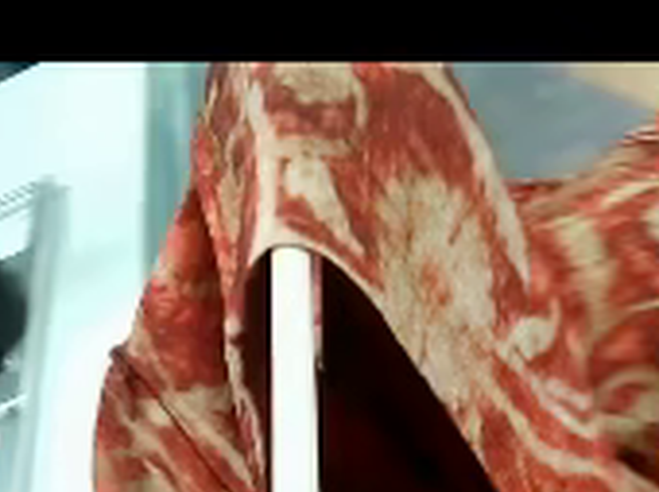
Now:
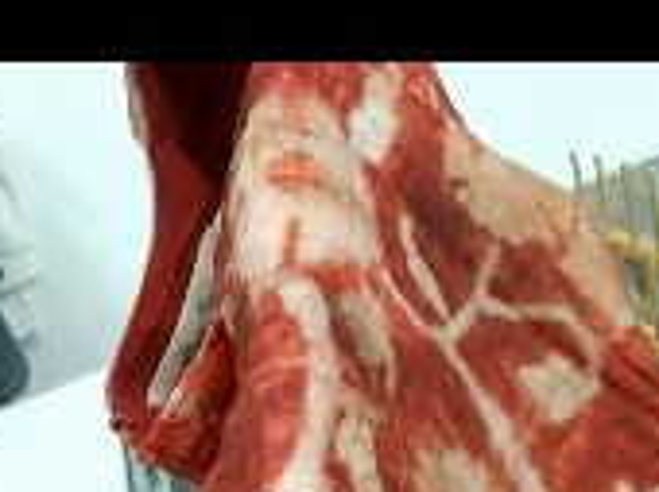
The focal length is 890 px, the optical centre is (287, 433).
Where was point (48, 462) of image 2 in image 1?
[61, 111]
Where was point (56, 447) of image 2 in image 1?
[69, 95]
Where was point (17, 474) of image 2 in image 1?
[31, 125]
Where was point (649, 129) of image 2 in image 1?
out of view
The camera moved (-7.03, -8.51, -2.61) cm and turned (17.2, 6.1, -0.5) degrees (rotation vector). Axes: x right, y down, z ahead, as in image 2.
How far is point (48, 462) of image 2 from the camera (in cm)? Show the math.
In image 1: (61, 111)
Lens distortion: small
Corrected for the turn = (61, 111) rotated by (-17.2, -6.1, 0.5) degrees = (-25, 384)
Parallax in y = 384 − 462 = -78 px
Pixels from centre = 384 − 433 = -49 px
Depth = (focal length × move down − pixels from centre × move ahead) / parallax = (890 × (-8.51) − (-49) × (-2.61)) / (-78) = (-7573.9 − 127.89) / (-78) = -7701.79 / (-78) = 98.7 cm
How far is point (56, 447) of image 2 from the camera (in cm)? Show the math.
In image 1: (69, 95)
Lens distortion: small
Corrected for the turn = (69, 95) rotated by (-17.2, -6.1, 0.5) degrees = (-15, 369)
Parallax in y = 369 − 447 = -78 px
Pixels from centre = 369 − 433 = -64 px
Depth = (focal length × move down − pixels from centre × move ahead) / parallax = (890 × (-8.51) − (-64) × (-2.61)) / (-78) = (-7573.9 − 167.04) / (-78) = -7740.94 / (-78) = 99.2 cm
